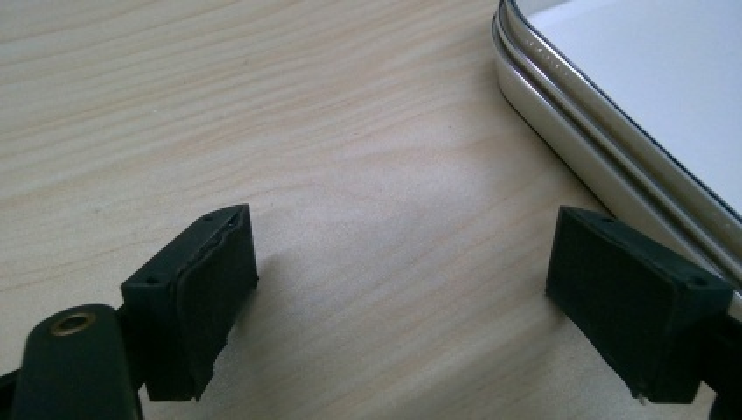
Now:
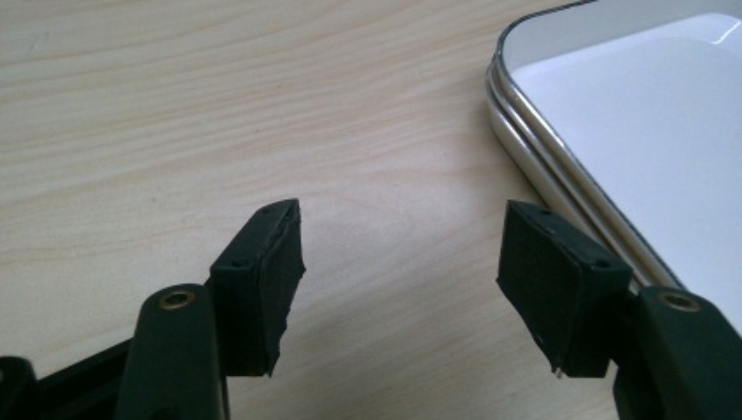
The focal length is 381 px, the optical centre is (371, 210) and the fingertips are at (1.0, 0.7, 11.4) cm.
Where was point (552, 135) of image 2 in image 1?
[591, 90]
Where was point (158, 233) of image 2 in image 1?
[103, 252]
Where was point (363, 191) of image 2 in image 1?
[354, 179]
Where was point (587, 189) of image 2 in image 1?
[641, 151]
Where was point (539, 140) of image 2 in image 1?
[571, 98]
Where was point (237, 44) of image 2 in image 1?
[191, 19]
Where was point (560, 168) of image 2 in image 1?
[602, 130]
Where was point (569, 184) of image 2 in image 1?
[615, 148]
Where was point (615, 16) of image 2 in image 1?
out of view
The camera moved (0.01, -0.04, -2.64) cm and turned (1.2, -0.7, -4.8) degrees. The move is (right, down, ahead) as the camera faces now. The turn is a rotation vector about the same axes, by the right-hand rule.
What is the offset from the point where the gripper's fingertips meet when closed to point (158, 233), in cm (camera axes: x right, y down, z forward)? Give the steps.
In image 1: (103, 252)
Lens distortion: small
Corrected for the turn = (103, 252) rotated by (-1.2, 0.7, 4.8) degrees = (107, 237)
Disparity in x = 107 − 158 = -51 px
Pixels from centre = 107 − 371 = -264 px
Depth = (focal length × move right − pixels from centre × move ahead) / disparity = (381 × 0.01 − (-264) × (-2.64)) / (-51) = (3.81 − 696.96) / (-51) = -693.15 / (-51) = 13.6 cm
Right of the camera = (x − centre x) × depth / focal length = (158 − 371) × 13.6 / 381 = -7.6 cm
Down from the camera = (y − centre y) × depth / focal length = (233 − 210) × 13.6 / 381 = 0.8 cm
From the fingertips = (right, down, depth) − fingertips = (-7.6, 0.8, 13.6) − (1.0, 0.7, 11.4) = (-8.6, 0.1, 2.2) cm
Would the fingertips close on that exact spot? no
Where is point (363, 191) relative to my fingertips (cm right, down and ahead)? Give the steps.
In image 1: (354, 179)
Lens distortion: small
Corrected for the turn = (354, 179) rotated by (-1.2, 0.7, 4.8) degrees = (361, 186)
Disparity in y = 186 − 191 = -5 px, too small to triangulate
Estimated depth ≈ 14.5 cm
Right of the camera = (x − centre x) × depth / focal length = (363 − 371) × 14.5 / 381 = -0.3 cm
Down from the camera = (y − centre y) × depth / focal length = (191 − 210) × 14.5 / 381 = -0.7 cm
From the fingertips = (right, down, depth) − fingertips = (-0.3, -0.7, 14.5) − (1.0, 0.7, 11.4) = (-1.3, -1.4, 3.1) cm
Would the fingertips close on that exact spot? no
